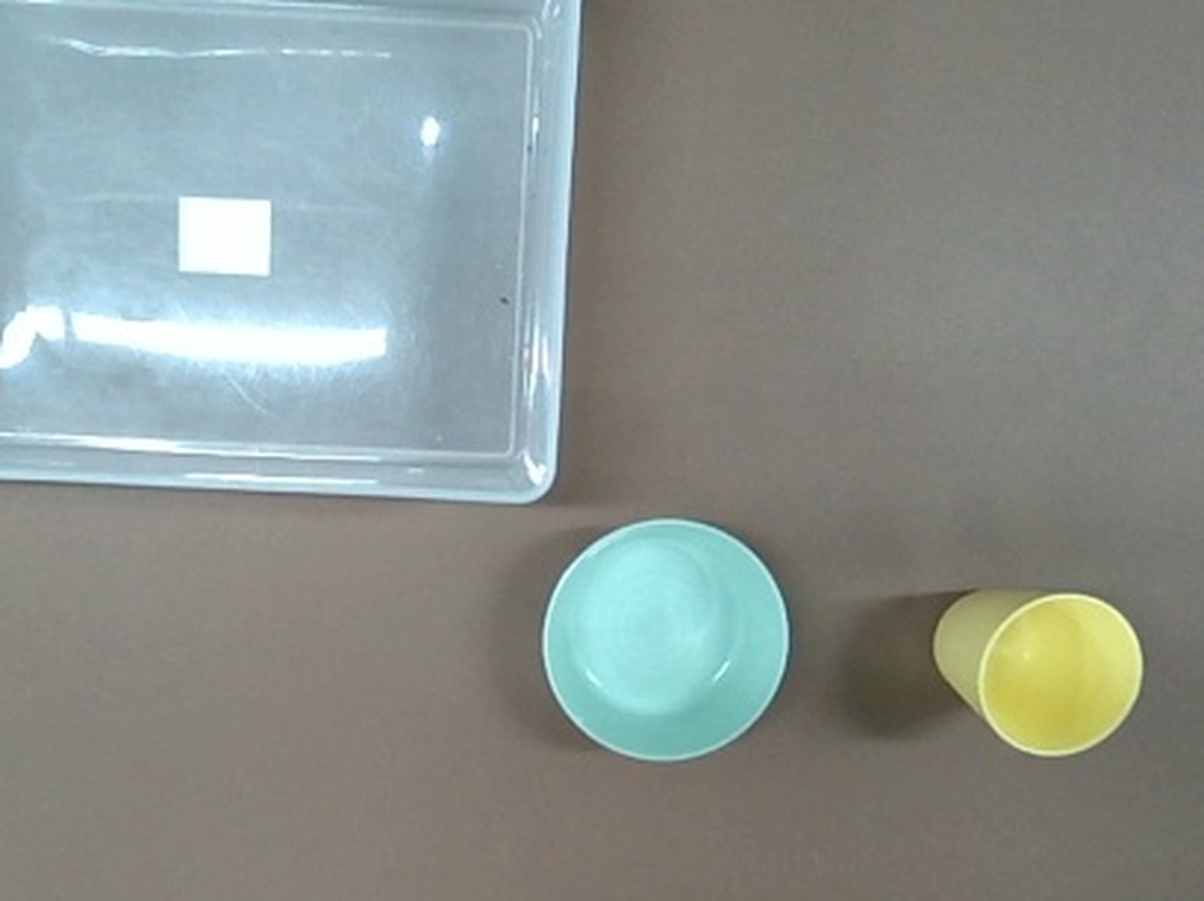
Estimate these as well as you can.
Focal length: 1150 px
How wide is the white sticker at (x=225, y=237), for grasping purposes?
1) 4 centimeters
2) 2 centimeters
1

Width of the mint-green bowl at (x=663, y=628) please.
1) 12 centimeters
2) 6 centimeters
1

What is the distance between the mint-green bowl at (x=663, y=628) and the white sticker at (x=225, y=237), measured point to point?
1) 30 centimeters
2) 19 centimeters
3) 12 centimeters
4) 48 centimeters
1

